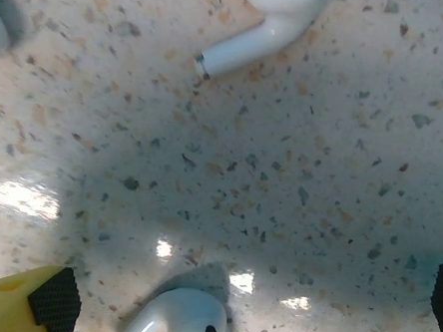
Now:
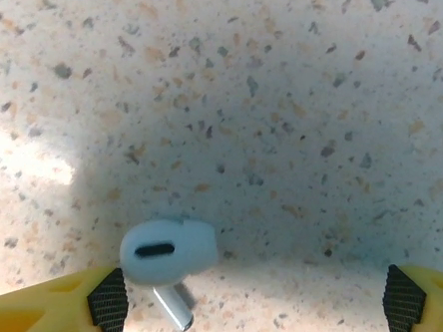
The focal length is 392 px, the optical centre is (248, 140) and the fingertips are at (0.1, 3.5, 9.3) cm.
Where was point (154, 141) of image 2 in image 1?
[211, 244]
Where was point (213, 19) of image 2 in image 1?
[267, 138]
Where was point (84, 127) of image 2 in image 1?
[148, 231]
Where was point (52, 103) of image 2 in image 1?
[120, 211]
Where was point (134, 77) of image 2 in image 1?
[194, 188]
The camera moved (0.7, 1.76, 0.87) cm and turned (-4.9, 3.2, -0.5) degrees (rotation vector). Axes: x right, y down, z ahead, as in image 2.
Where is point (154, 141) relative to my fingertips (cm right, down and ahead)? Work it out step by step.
In image 1: (211, 244)
Lens distortion: small
With the camera's turn undone = (211, 244) rotated by (4.9, -3.2, 0.5) degrees = (189, 209)
Parallax in y = 209 − 141 = 68 px
Pixels from centre = 209 − 140 = 69 px
Depth = (focal length × move down − pixels from centre × move ahead) / parallax = (392 × 1.76 − 69 × 0.87) / 68 = (689.92 − 60.03) / 68 = 629.89 / 68 = 9.3 cm
Right of the camera = (x − centre x) × depth / focal length = (154 − 248) × 9.3 / 392 = -2.2 cm
Down from the camera = (y − centre y) × depth / focal length = (141 − 140) × 9.3 / 392 = 0.0 cm
From the fingertips = (right, down, depth) − fingertips = (-2.2, 0.0, 9.3) − (0.1, 3.5, 9.3) = (-2.3, -3.5, 0.0) cm
Between the fingers? no
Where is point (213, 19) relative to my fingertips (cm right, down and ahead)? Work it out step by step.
In image 1: (267, 138)
Lens distortion: small
With the camera's turn undone = (267, 138) rotated by (4.9, -3.2, 0.5) degrees = (245, 104)
Parallax in y = 104 − 19 = 85 px
Pixels from centre = 104 − 140 = -36 px
Depth = (focal length × move down − pixels from centre × move ahead) / parallax = (392 × 1.76 − (-36) × 0.87) / 85 = (689.92 − (-31.32)) / 85 = 721.24 / 85 = 8.5 cm
Right of the camera = (x − centre x) × depth / focal length = (213 − 248) × 8.5 / 392 = -0.8 cm
Down from the camera = (y − centre y) × depth / focal length = (19 − 140) × 8.5 / 392 = -2.6 cm
From the fingertips = (right, down, depth) − fingertips = (-0.8, -2.6, 8.5) − (0.1, 3.5, 9.3) = (-0.9, -6.1, -0.8) cm
Between the fingers? no
